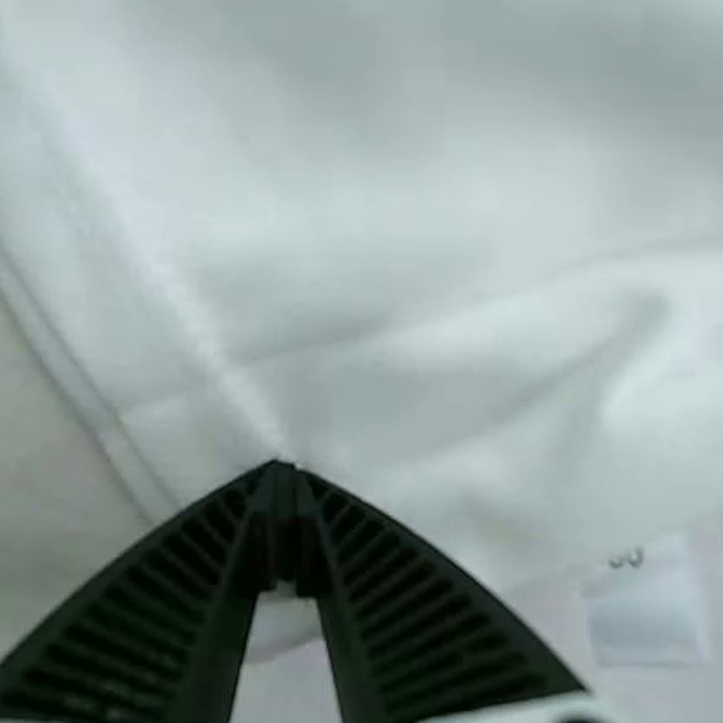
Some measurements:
**Question:** Looking at the picture, what's the actual width of the small label at (640, 596)?
**Answer:** 1.9 centimetres

